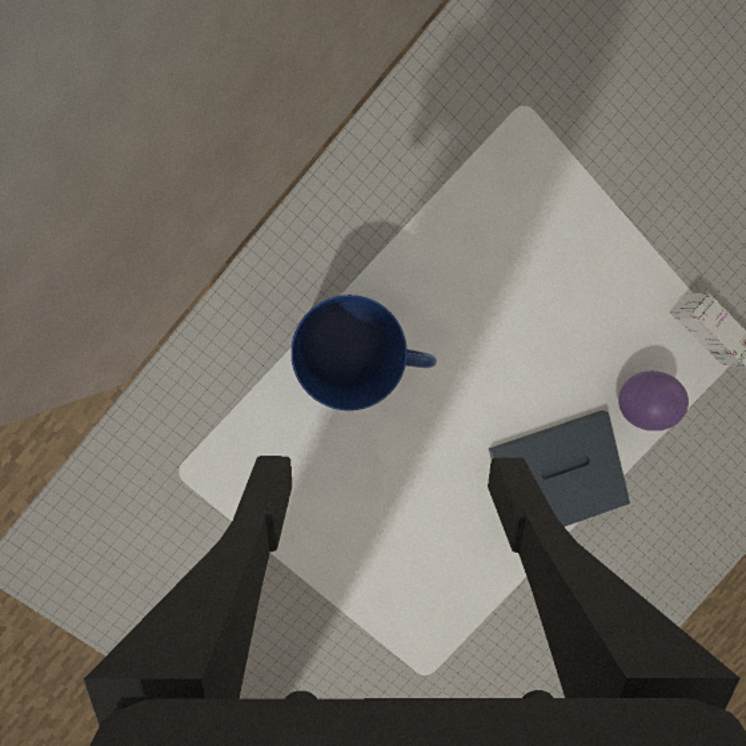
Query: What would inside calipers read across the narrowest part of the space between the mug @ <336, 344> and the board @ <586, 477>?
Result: 118 mm
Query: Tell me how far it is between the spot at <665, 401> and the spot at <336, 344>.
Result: 295 mm
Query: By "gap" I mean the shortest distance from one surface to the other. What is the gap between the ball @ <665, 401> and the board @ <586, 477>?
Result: 10 mm
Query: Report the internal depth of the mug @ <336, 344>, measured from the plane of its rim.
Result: 95 mm
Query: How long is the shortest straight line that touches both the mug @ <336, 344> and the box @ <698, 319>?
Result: 251 mm
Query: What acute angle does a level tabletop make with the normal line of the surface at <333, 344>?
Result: 90°
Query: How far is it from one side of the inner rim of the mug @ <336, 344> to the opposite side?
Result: 79 mm
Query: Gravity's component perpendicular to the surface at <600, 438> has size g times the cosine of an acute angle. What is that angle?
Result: 0°
